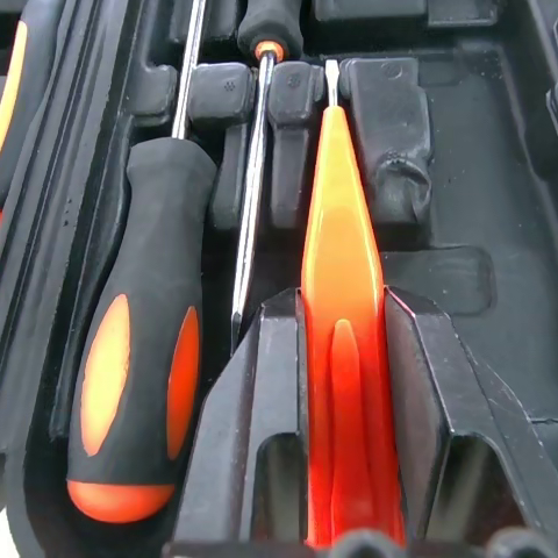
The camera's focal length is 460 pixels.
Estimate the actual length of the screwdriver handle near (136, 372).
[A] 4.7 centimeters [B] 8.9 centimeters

B

